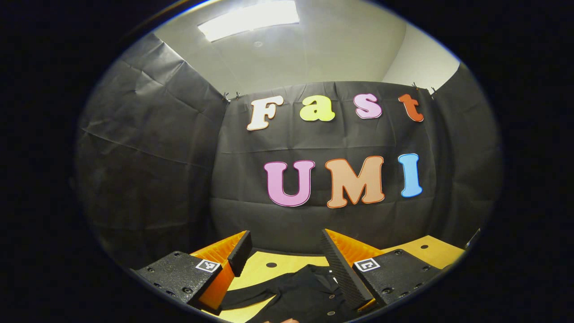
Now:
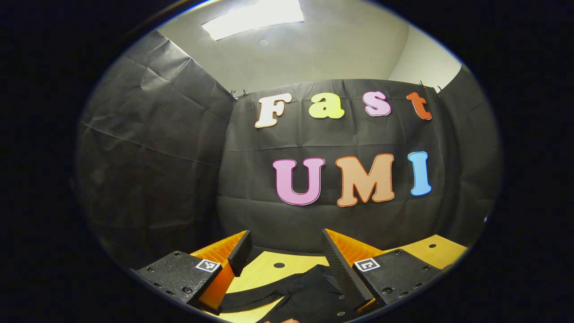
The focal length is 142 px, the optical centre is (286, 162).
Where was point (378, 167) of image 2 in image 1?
[367, 169]
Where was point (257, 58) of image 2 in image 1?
[251, 60]
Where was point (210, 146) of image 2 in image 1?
[203, 149]
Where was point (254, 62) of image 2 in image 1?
[248, 63]
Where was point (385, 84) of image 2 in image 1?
[377, 86]
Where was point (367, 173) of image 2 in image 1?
[357, 175]
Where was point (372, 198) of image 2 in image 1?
[362, 200]
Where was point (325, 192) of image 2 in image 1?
[315, 194]
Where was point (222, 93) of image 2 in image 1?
[215, 96]
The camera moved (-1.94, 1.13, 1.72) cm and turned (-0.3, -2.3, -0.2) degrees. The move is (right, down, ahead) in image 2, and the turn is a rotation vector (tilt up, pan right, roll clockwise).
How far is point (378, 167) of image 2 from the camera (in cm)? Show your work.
In image 1: (367, 169)
Lens distortion: too large to triangulate
Depth ≈ 62.4 cm
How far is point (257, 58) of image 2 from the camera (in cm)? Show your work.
In image 1: (251, 60)
Lens distortion: too large to triangulate
Depth ≈ 154.1 cm
